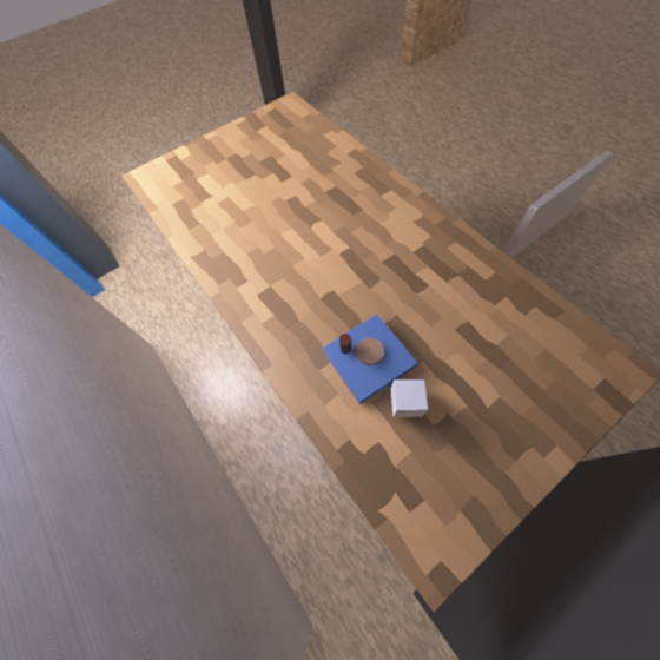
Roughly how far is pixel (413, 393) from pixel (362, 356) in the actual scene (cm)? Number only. 11.8
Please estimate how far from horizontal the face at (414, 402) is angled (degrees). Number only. 0
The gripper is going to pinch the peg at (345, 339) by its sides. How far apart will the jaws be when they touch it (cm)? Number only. 2.3
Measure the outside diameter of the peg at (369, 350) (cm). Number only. 5.5
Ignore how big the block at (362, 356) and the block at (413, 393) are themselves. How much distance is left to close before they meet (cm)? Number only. 0.8
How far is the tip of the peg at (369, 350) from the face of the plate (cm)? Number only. 0.9
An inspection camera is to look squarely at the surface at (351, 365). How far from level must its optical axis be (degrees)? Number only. 89
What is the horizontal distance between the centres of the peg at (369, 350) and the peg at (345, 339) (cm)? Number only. 4.8
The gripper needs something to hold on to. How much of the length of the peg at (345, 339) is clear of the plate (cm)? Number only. 4.5
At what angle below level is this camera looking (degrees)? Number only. 63
